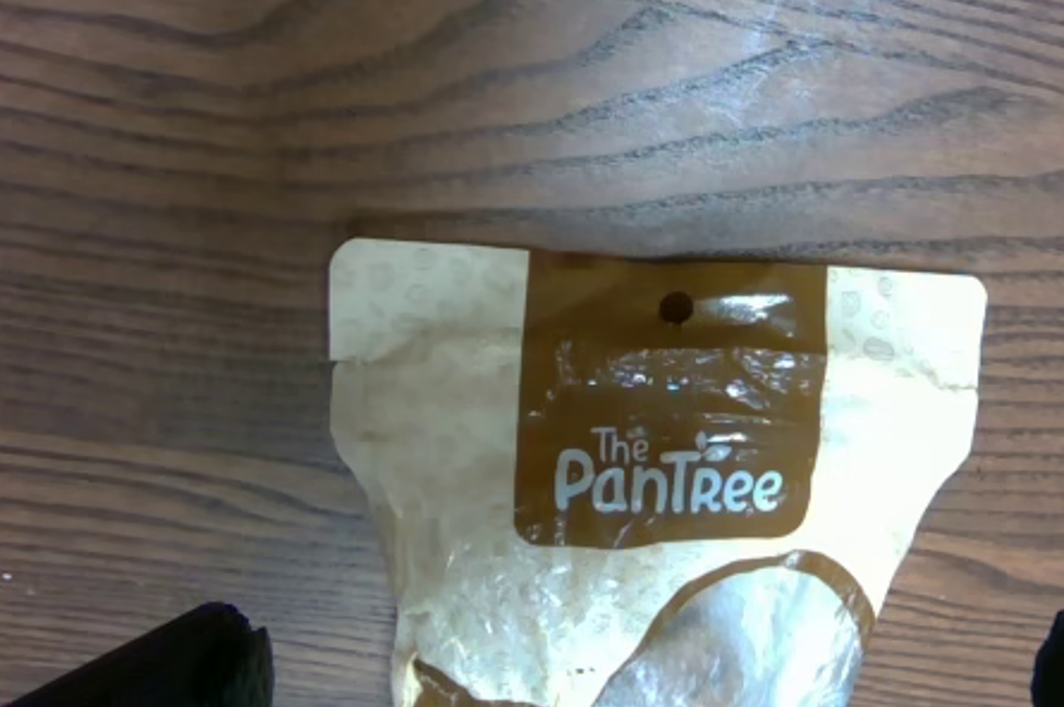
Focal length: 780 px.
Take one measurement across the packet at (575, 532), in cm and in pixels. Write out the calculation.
Actual span ≈ 13.3 cm
Edge pixels: (381, 521), (903, 551)
Span in pixels = sqrt((903 - 381)^2 + (551 - 521)^2) = 523 px
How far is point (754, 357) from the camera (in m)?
0.176
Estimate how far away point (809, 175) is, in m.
0.185
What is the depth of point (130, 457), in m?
0.192
